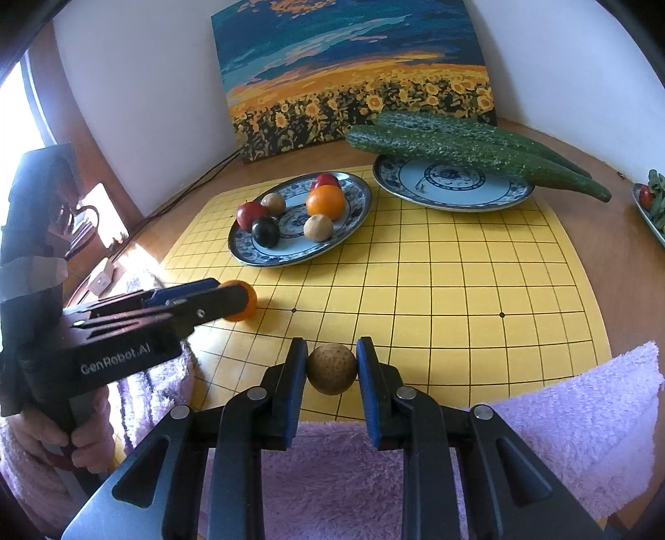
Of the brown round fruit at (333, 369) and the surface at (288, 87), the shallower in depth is the brown round fruit at (333, 369).
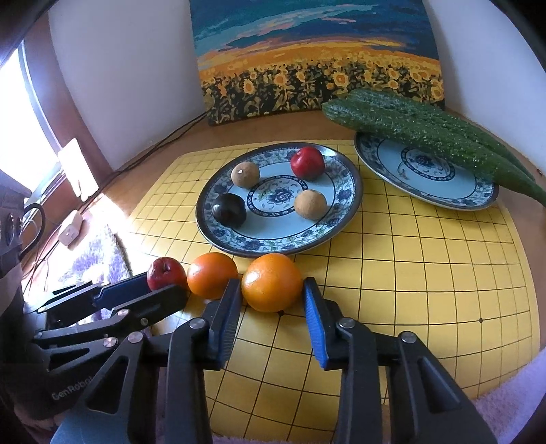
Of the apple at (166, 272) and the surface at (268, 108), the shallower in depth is the apple at (166, 272).
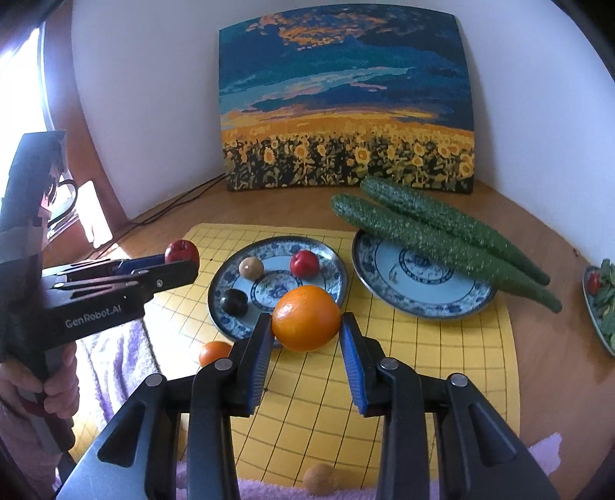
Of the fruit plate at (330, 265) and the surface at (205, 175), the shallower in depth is the fruit plate at (330, 265).
